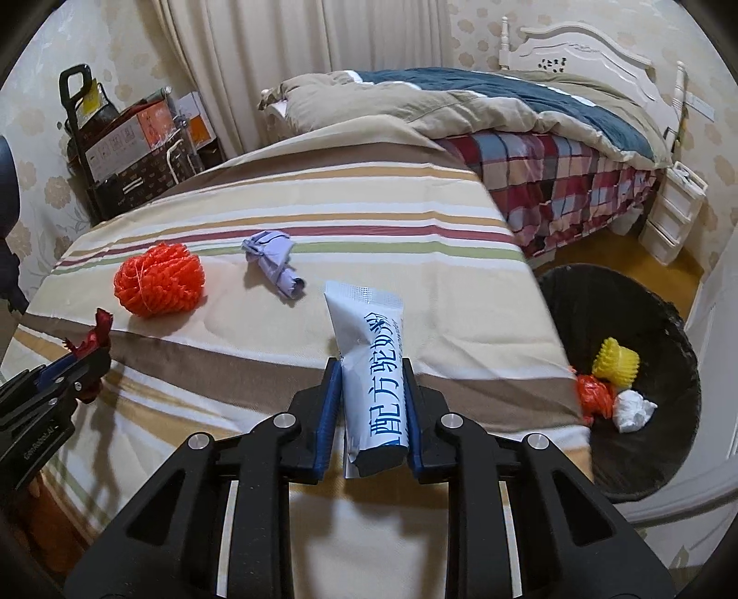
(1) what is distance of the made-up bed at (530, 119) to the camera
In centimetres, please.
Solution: approximately 44 centimetres
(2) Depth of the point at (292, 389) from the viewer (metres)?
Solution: approximately 0.14 metres
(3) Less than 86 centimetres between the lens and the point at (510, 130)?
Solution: yes
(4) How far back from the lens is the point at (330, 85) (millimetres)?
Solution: approximately 802 millimetres
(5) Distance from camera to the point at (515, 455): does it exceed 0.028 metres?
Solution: yes
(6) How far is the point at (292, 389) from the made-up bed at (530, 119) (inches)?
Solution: approximately 25 inches
